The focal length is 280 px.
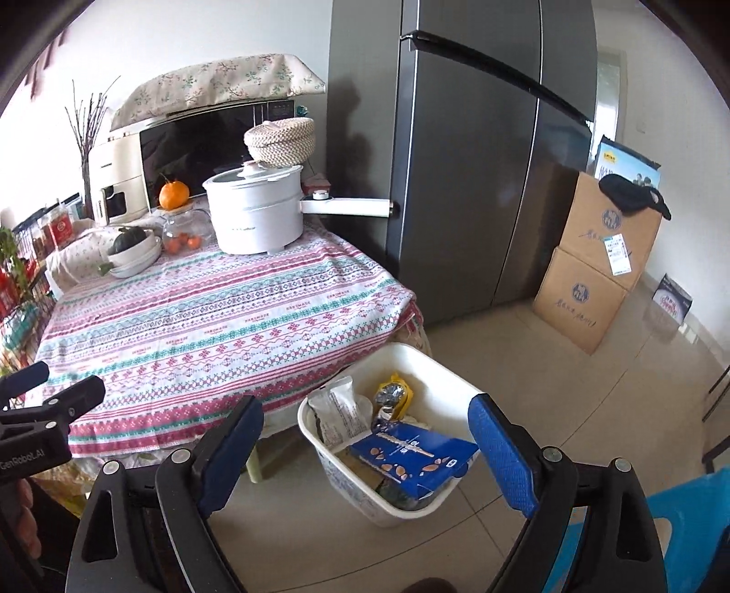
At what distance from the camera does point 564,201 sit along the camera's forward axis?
768mm

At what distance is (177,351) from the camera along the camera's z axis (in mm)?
352

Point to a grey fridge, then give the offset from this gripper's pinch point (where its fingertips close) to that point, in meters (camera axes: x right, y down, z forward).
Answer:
[479, 160], offset (0.267, -0.417, 0.420)

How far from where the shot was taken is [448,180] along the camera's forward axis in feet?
1.822

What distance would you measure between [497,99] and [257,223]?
0.627 m

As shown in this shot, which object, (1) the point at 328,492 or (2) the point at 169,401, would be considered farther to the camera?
(1) the point at 328,492

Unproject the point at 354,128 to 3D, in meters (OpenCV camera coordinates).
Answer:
(-0.035, -0.554, 0.672)

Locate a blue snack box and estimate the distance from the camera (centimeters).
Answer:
[411,452], 32.2 centimeters

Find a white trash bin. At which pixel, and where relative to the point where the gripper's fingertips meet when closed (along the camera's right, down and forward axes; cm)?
(424, 361), offset (9.1, 2.7, 30.6)

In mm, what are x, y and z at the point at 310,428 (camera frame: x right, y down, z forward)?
(-74, 143, 350)

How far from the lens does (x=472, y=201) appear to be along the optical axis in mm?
616

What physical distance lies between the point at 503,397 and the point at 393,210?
561mm

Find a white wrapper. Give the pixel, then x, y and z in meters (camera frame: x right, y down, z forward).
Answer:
(340, 411), at (-0.036, 0.124, 0.372)

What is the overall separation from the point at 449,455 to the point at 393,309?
22.8cm

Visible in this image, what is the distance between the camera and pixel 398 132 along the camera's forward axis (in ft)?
1.614

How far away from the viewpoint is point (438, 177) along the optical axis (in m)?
0.540

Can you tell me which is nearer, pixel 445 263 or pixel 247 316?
pixel 247 316

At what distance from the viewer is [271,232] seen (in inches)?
21.54

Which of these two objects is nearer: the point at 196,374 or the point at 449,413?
the point at 196,374

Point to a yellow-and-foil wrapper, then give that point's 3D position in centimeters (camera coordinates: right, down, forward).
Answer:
(395, 395), at (4.4, 11.6, 42.7)

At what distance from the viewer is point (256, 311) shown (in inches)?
17.01

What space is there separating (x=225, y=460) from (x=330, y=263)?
1.608 feet
